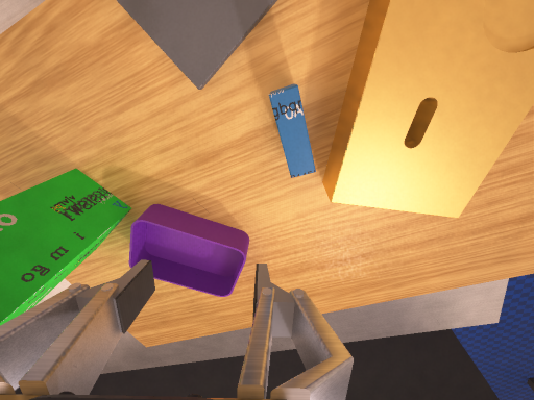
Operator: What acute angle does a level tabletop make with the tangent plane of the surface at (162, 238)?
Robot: 0 degrees.
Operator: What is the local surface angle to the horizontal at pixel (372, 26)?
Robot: 90 degrees.
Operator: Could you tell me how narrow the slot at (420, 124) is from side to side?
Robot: 1.1 centimetres.
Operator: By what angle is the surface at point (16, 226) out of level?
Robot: 90 degrees.
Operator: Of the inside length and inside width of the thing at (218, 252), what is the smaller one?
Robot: 7.0 centimetres.
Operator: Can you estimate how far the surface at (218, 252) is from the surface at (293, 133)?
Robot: 16.0 centimetres.
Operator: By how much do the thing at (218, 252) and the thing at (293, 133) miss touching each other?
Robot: 8.9 centimetres.
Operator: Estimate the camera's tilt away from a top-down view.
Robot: 29 degrees.
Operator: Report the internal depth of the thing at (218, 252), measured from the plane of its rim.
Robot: 2.6 centimetres.
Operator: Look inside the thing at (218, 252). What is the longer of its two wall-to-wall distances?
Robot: 10.5 centimetres.
